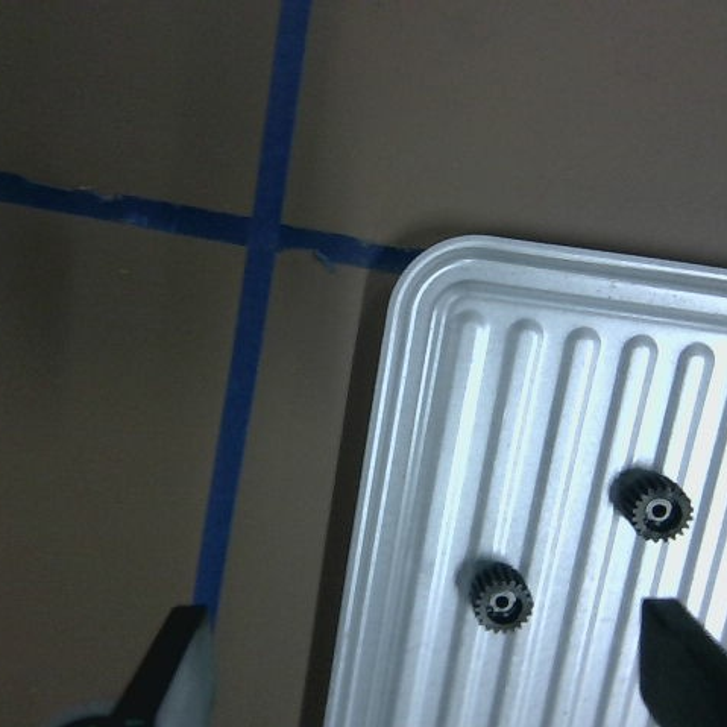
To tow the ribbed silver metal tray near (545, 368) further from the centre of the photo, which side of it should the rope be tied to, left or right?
right

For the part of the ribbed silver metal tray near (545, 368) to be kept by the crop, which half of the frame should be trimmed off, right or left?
left

